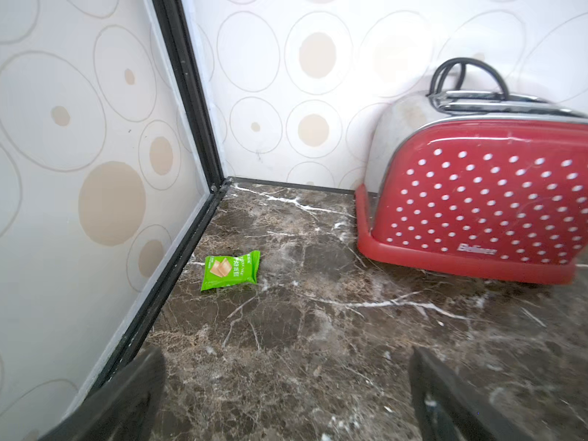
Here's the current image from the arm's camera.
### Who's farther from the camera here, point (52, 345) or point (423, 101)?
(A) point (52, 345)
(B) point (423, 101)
B

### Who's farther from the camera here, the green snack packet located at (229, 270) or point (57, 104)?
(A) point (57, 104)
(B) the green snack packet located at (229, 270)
B

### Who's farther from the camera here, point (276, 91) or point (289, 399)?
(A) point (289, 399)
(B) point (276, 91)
B

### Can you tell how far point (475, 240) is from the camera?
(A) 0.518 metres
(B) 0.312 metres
B

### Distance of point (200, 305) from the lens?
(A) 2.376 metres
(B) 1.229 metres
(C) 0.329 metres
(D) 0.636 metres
C

